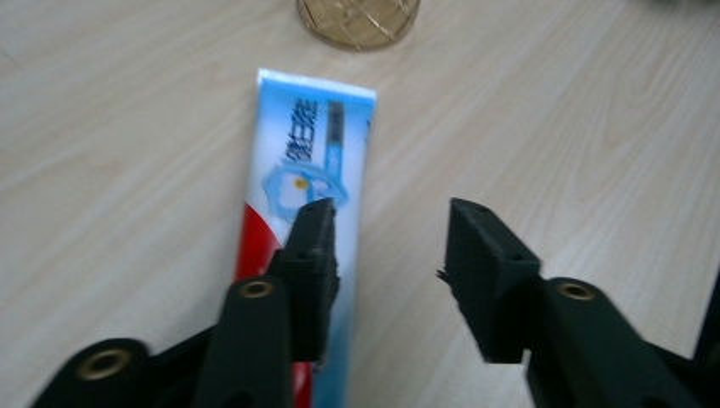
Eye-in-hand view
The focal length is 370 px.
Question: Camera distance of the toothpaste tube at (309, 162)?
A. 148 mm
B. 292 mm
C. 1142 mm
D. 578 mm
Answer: A

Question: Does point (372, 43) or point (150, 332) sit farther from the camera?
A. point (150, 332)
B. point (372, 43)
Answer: B

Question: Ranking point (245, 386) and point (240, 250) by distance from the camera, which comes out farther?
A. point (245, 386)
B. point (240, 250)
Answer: B

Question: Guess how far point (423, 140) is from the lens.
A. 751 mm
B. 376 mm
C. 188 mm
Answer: C

